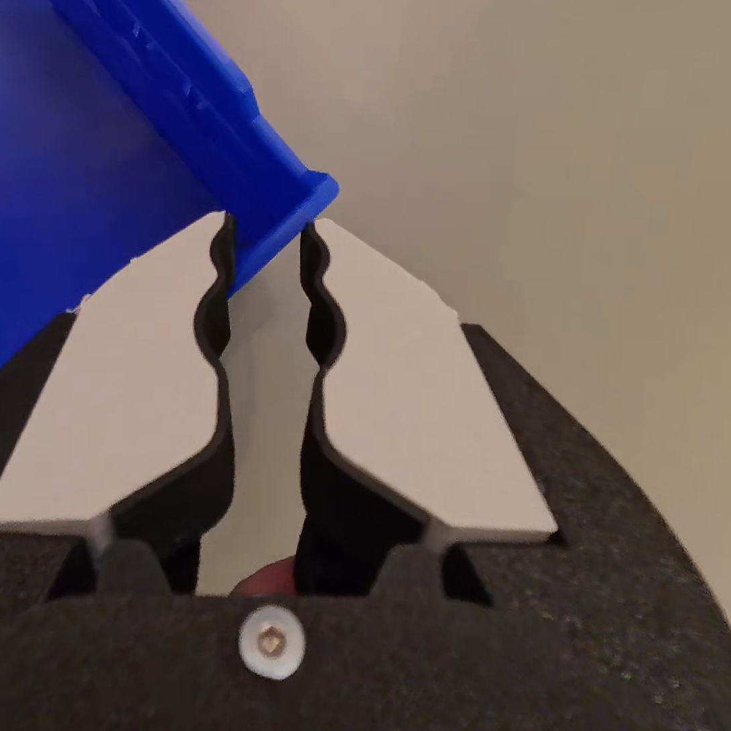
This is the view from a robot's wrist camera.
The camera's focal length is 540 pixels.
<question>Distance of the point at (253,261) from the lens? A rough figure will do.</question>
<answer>roughly 6 inches</answer>
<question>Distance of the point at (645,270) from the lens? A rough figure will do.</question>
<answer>roughly 10 inches</answer>
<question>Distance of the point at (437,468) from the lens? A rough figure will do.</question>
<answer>roughly 3 inches</answer>
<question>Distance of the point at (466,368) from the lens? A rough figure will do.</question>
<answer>roughly 4 inches</answer>
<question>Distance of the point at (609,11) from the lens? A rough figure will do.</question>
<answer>roughly 10 inches</answer>
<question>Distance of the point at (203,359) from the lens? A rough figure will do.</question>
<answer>roughly 3 inches</answer>
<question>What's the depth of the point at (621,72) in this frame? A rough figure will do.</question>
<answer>roughly 10 inches</answer>
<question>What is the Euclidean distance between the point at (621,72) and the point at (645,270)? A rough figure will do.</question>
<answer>roughly 4 inches</answer>
